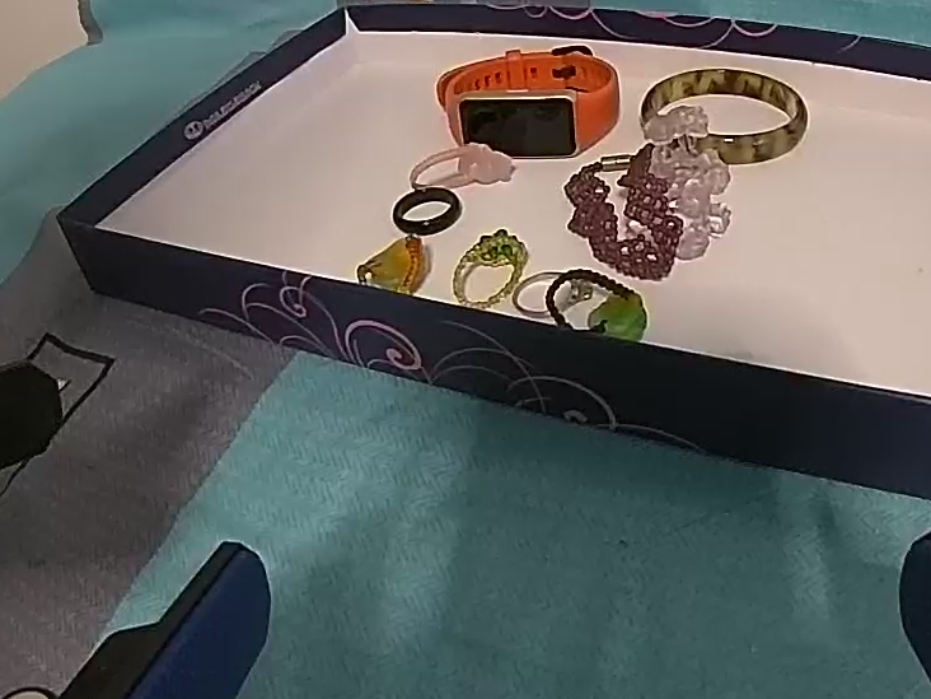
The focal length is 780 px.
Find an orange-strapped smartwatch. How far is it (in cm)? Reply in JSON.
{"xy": [551, 102], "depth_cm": 25.8}
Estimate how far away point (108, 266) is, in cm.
22.5
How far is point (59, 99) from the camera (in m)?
0.403
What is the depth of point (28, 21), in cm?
58.3
